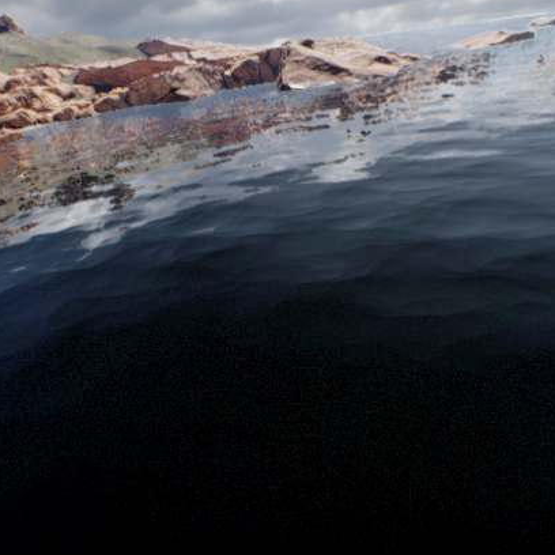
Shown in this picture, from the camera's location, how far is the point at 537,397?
58.8 feet

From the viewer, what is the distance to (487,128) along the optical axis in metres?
57.7

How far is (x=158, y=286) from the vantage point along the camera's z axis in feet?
93.1

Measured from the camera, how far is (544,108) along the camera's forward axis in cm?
6454

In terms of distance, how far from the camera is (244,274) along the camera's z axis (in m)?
28.9

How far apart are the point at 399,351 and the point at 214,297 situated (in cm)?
1137

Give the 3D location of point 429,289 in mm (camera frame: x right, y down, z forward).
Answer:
(8467, 682, 25566)

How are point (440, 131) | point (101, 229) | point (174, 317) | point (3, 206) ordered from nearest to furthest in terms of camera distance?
point (174, 317) < point (101, 229) < point (3, 206) < point (440, 131)

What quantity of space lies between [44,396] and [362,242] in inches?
879

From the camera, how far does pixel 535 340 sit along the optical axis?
2095 centimetres

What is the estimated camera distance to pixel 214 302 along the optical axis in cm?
2600

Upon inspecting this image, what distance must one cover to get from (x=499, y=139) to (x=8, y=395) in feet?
179

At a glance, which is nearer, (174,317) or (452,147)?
(174,317)

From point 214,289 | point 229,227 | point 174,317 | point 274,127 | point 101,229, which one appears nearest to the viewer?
point 174,317

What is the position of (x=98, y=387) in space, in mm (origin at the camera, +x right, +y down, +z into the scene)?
(-8584, 5245, 19953)

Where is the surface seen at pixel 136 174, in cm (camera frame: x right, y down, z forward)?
(-1831, -1329, 5530)

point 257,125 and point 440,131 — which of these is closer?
point 440,131

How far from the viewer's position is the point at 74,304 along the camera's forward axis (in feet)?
88.9

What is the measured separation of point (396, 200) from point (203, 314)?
21.4 meters

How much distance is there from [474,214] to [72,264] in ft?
101

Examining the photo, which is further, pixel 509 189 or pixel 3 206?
pixel 3 206

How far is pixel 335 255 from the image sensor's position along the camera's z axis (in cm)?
3029

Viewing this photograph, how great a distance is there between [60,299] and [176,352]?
11183 mm
